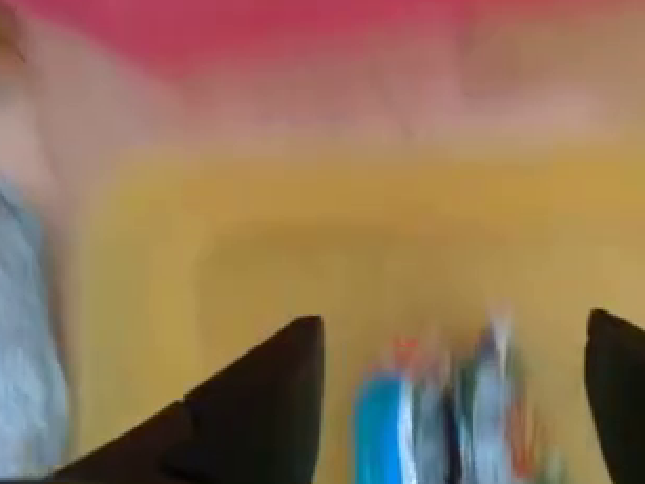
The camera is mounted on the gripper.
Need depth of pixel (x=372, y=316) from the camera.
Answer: Approx. 221 mm.
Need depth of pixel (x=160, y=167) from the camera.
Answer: Approx. 232 mm.
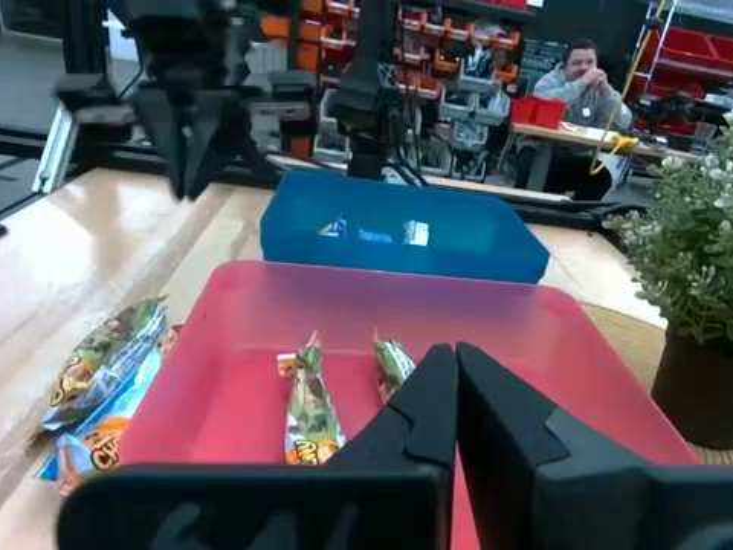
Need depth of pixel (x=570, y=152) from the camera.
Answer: Approx. 2332 mm.
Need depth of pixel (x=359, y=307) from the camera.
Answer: Approx. 371 mm.
